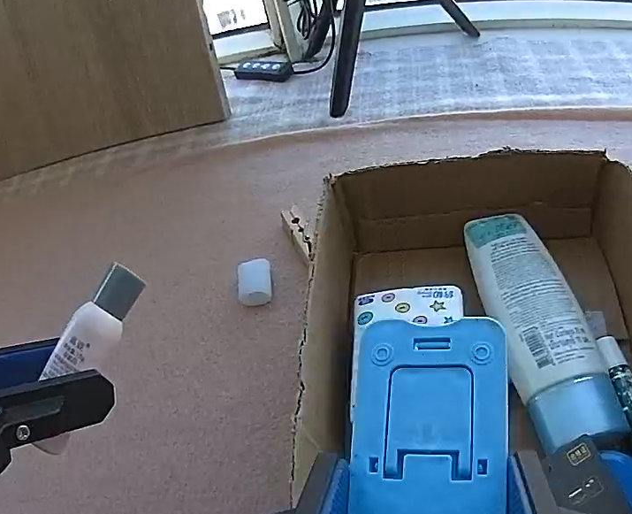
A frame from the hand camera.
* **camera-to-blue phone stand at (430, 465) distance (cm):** 11.3
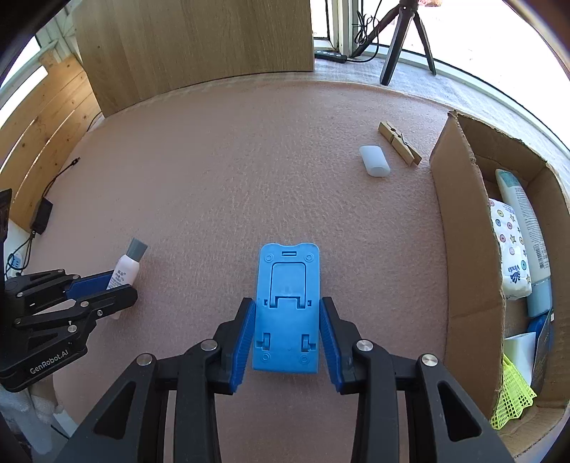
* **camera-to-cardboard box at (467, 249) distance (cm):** 10.5
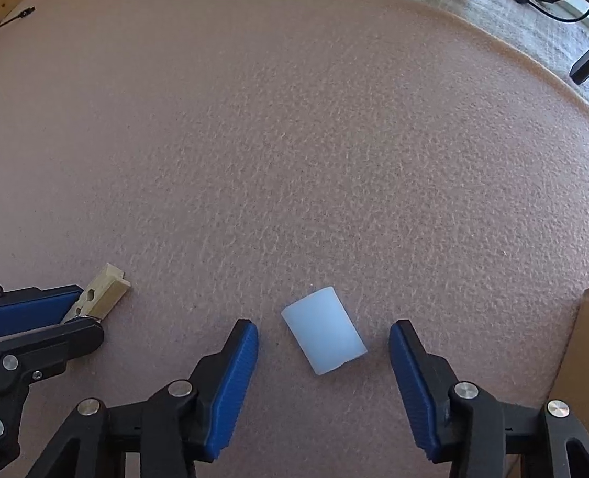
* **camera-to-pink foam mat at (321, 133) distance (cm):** 14.8
